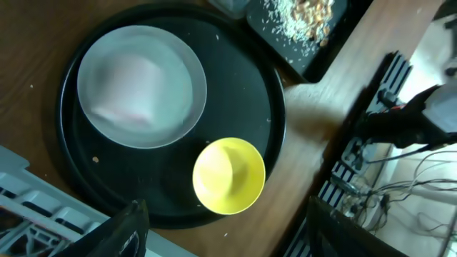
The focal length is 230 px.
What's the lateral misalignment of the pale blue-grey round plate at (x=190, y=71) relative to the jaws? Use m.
left 0.065 metres
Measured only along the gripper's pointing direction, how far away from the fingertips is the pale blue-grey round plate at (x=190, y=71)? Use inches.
12.6 inches
